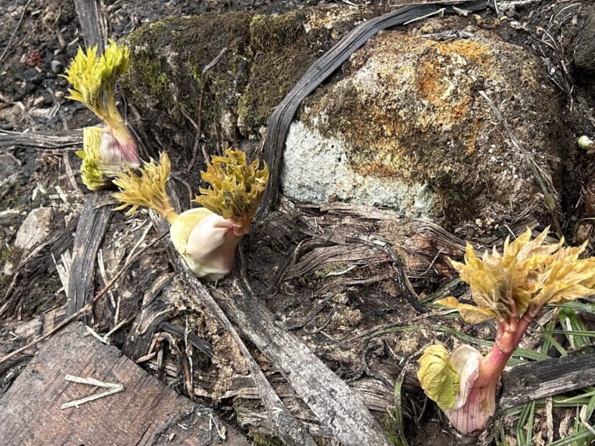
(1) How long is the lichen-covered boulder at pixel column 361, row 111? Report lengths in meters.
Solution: 0.296 meters
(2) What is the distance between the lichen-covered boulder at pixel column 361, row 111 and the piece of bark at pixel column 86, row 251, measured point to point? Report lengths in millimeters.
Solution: 214 millimeters
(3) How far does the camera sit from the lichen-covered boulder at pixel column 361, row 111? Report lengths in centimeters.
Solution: 53.1 centimeters
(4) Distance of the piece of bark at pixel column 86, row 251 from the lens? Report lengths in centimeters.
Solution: 54.3 centimeters
